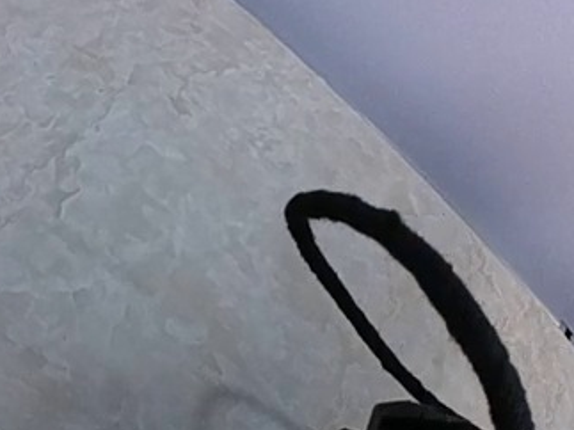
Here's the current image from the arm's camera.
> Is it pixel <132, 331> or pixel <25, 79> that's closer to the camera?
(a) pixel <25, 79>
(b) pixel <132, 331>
b
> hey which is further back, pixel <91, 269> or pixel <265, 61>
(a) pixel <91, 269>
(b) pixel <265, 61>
b
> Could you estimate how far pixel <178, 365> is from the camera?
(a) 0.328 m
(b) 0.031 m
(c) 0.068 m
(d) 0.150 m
a
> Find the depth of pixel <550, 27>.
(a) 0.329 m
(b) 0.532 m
b
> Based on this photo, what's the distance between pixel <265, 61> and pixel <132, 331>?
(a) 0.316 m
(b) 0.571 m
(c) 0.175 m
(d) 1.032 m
a
